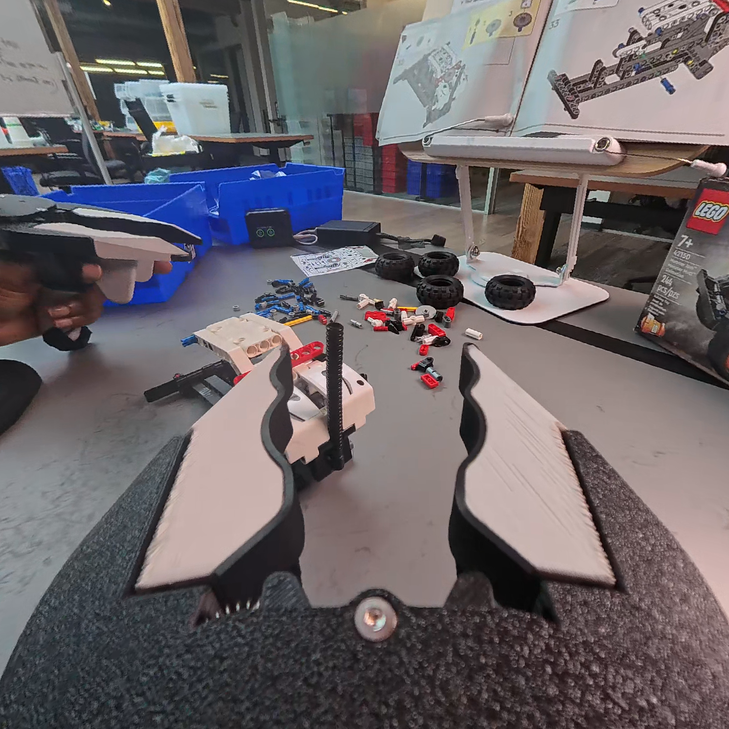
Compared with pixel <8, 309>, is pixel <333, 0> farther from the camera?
Yes
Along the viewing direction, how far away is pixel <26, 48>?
Around 1.84 metres
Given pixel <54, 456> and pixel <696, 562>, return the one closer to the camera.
Pixel <696, 562>
